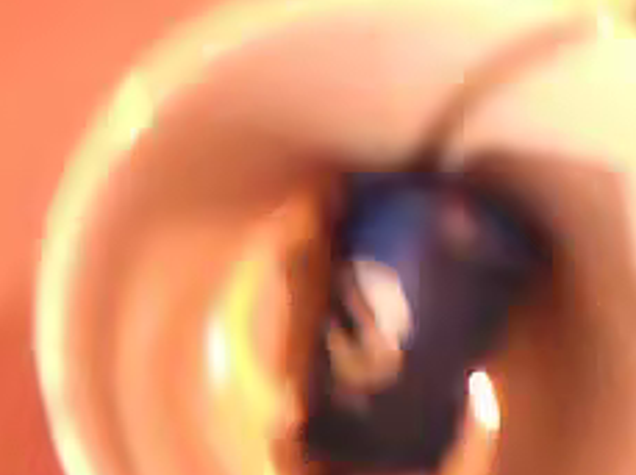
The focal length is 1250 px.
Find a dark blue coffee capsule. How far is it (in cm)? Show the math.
Position in the image: (437, 259)
Endpoints: (327, 311), (496, 344)
Size in the image = √((496 - 327)² + (344 - 311)²) = 172 px
True size ≈ 2.5 cm
Depth = focal length × true size / size in the image = 1250 × 2.5 / 172 = 18.2 cm
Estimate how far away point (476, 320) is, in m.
0.183
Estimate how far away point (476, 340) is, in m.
0.184
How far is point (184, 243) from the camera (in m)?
0.157
